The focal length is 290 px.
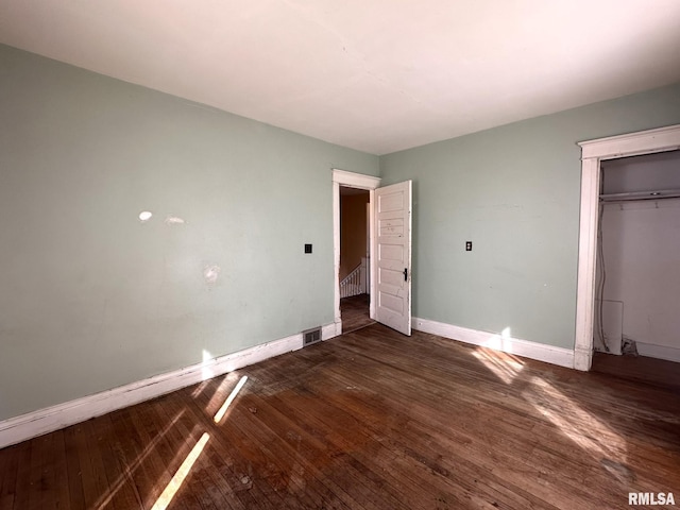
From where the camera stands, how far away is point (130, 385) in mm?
2420

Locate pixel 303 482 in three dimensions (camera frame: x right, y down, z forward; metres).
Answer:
(-0.21, 1.31, 1.65)

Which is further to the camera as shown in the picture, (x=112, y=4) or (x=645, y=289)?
(x=645, y=289)

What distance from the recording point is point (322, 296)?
12.8ft

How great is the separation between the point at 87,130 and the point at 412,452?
131 inches

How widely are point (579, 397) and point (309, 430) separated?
2.34m

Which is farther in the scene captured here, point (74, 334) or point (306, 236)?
point (306, 236)

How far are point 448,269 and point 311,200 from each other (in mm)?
2094

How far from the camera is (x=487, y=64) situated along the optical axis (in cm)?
214

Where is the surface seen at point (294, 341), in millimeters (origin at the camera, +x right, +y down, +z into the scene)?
(-567, 1088, 3590)

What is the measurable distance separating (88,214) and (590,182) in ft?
14.8

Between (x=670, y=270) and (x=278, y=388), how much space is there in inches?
172

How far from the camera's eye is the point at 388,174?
454 centimetres

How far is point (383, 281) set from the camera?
4531 millimetres

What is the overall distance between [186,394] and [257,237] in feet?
5.45

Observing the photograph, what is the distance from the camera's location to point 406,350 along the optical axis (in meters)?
3.58

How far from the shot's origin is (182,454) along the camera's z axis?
1875 mm

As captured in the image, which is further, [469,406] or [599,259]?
[599,259]

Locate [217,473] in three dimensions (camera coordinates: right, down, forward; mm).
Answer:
(-738, 1313, 1719)

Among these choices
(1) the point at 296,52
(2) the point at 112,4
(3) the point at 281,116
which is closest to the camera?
(2) the point at 112,4

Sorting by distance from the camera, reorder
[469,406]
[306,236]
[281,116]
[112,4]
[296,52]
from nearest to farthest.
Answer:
[112,4]
[296,52]
[469,406]
[281,116]
[306,236]

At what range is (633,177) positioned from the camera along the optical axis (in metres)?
3.39

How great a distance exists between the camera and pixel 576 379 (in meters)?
2.79
